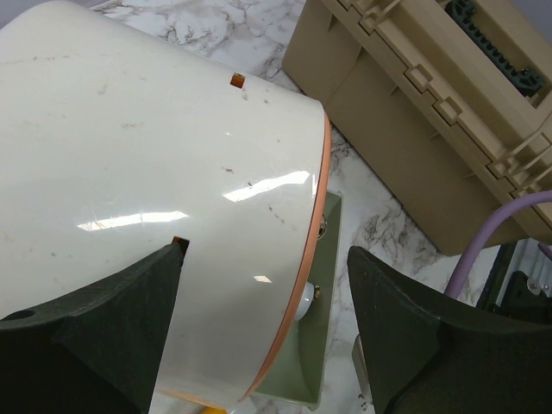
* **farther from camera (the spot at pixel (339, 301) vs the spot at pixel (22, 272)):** The spot at pixel (339, 301)
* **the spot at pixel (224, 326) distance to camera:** 15.8 cm
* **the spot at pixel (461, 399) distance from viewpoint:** 6.3 cm
